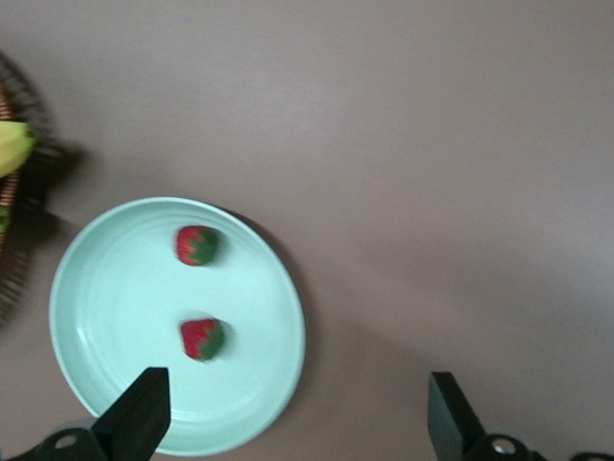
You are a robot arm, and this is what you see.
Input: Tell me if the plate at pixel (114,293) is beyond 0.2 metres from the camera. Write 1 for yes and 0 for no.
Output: 1
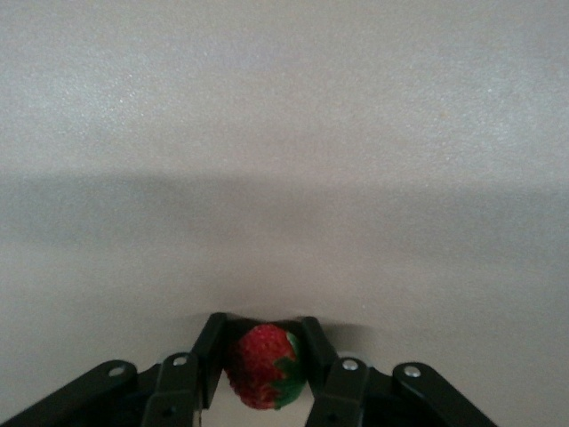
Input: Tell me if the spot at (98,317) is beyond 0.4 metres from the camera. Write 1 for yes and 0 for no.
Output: 0
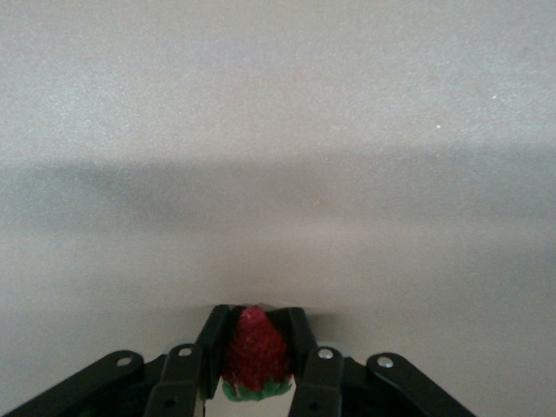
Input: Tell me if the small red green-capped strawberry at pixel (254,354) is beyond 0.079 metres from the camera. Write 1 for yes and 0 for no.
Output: 1
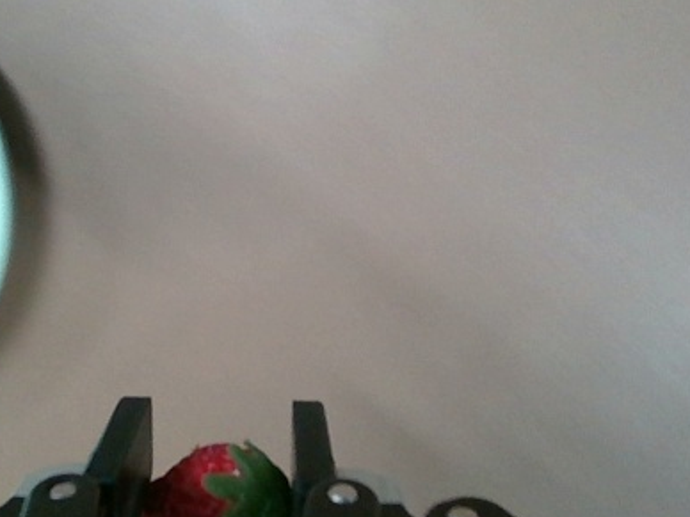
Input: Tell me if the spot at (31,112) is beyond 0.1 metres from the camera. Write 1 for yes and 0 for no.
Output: 1
